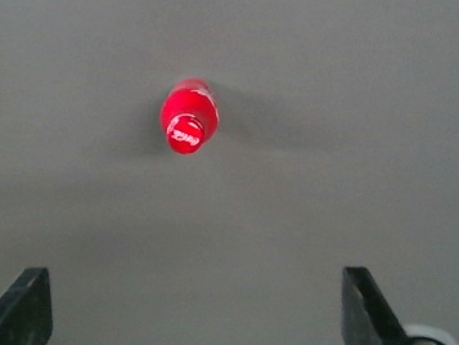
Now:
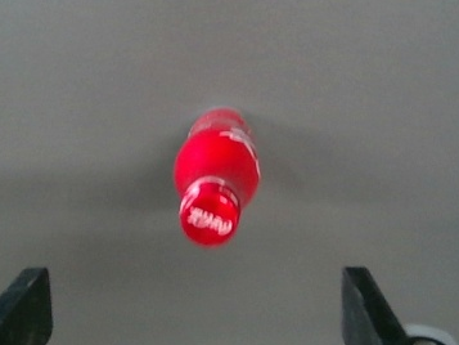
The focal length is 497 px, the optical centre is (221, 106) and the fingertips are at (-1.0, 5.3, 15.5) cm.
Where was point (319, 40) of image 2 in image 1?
[264, 28]
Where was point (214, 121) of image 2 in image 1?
[187, 84]
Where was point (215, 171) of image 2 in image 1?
[188, 111]
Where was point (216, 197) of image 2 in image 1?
[189, 124]
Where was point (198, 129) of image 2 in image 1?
[176, 89]
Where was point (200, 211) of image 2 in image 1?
[179, 132]
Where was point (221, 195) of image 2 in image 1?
[192, 122]
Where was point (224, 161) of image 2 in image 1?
[194, 107]
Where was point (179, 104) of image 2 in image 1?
[162, 74]
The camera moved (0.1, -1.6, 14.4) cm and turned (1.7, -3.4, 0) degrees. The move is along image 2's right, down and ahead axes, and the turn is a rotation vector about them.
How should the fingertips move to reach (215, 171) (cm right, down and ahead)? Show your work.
In image 1: (188, 111)
Lens distortion: small
Without the rotation = (188, 111) rotated by (-1.7, 3.4, 0) degrees = (218, 126)
Shift in y = 126 - 171 = -45 px
Pixels from centre = 126 - 106 = 20 px
Depth = (focal length · move down - pixels from centre · move ahead) / shift = (497 · (-1.6) - 20 · 14.4) / (-45) = (-795.2 - 288) / (-45) = -1083.2 / (-45) = 24.1 cm
Right of the camera = (x - centre x) · depth / focal length = (215 - 221) · 24.1 / 497 = -0.3 cm
Down from the camera = (y - centre y) · depth / focal length = (171 - 106) · 24.1 / 497 = 3.2 cm
Offset = (right, down, depth) - fingertips = (-0.3, 3.2, 24.1) - (-1.0, 5.3, 15.5) = (0.7, -2.1, 8.6) cm
Is that point where the fingertips would close? no
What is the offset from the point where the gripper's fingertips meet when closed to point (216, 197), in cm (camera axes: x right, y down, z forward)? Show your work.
In image 1: (189, 124)
Lens distortion: small
Without the rotation = (189, 124) rotated by (-1.7, 3.4, 0) degrees = (219, 139)
Shift in y = 139 - 197 = -58 px
Pixels from centre = 139 - 106 = 33 px
Depth = (focal length · move down - pixels from centre · move ahead) / shift = (497 · (-1.6) - 33 · 14.4) / (-58) = (-795.2 - 475.2) / (-58) = -1270.4 / (-58) = 21.9 cm
Right of the camera = (x - centre x) · depth / focal length = (216 - 221) · 21.9 / 497 = -0.2 cm
Down from the camera = (y - centre y) · depth / focal length = (197 - 106) · 21.9 / 497 = 4.0 cm
Offset = (right, down, depth) - fingertips = (-0.2, 4.0, 21.9) - (-1.0, 5.3, 15.5) = (0.8, -1.3, 6.4) cm
Is that point where the fingertips would close? no
